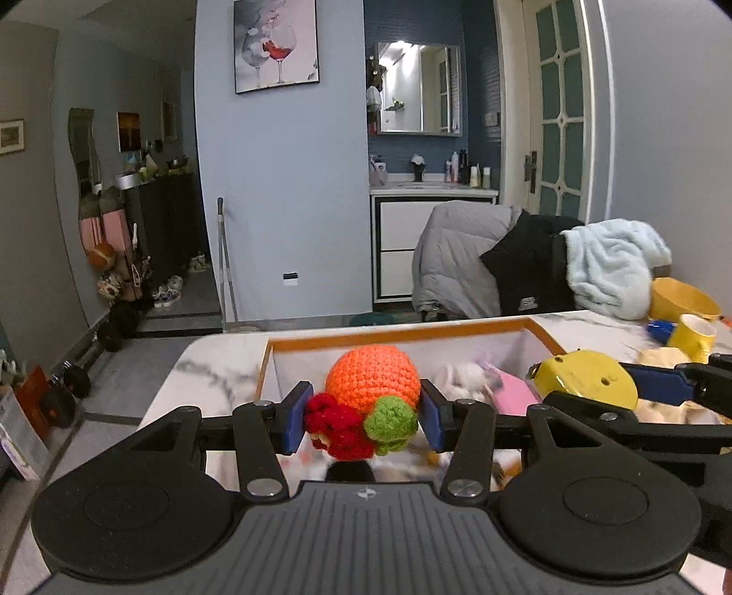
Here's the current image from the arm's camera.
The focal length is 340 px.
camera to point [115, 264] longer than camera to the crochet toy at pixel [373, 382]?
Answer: yep
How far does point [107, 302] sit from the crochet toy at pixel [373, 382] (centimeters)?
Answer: 285 cm
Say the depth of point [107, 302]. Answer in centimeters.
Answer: 213 cm
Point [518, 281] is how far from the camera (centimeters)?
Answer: 86 cm
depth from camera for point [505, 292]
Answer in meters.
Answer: 0.89 m
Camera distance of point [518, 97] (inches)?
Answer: 60 in
